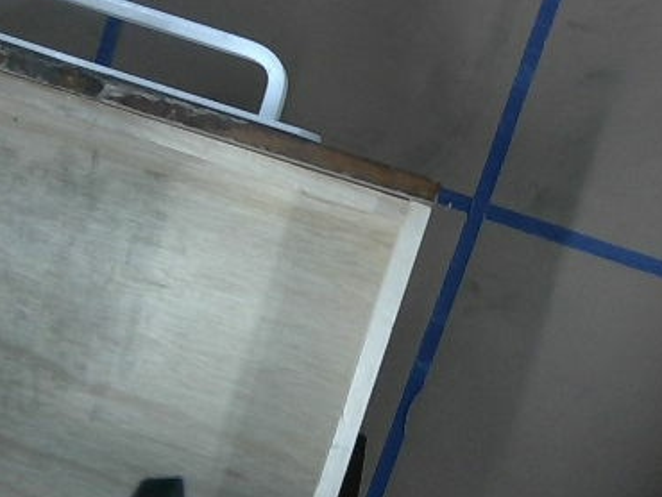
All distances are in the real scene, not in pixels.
Between the spot at pixel (x=226, y=222) and the spot at pixel (x=457, y=283), how far is it? Answer in a sentence.
That's roughly 6.6 inches.
Between the spot at pixel (x=303, y=38) and the spot at pixel (x=600, y=336), how far is it? Answer in a sentence.
That's roughly 10.1 inches.
Between the spot at pixel (x=475, y=435) and the spot at pixel (x=532, y=138), how far is it? Answer in a sentence.
That's roughly 7.4 inches.
the depth at the spot at pixel (x=226, y=222)? Tell me briefly.
15.9 inches, roughly.
Looking at this photo, what's the depth of the spot at pixel (x=303, y=38)? Tell me briefly.
19.3 inches or so.
